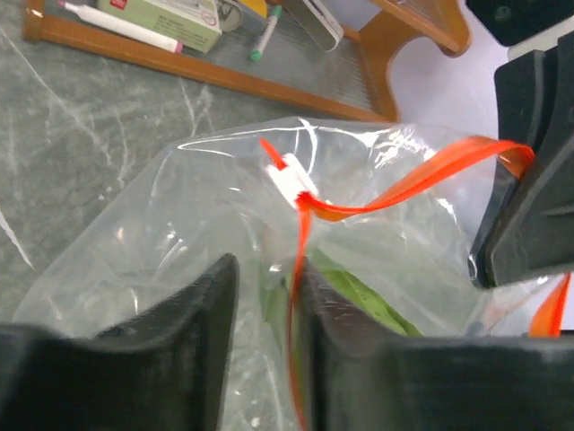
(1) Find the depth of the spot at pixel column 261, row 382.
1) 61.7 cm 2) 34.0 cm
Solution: 2
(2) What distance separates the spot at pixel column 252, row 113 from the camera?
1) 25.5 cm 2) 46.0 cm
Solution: 2
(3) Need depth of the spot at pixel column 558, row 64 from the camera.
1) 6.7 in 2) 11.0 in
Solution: 1
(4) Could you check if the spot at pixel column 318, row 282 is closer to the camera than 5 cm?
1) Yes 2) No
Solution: 2
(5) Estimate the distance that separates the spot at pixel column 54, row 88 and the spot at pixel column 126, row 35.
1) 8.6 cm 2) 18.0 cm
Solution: 1
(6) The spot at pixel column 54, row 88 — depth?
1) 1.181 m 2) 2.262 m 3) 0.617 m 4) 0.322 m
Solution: 4
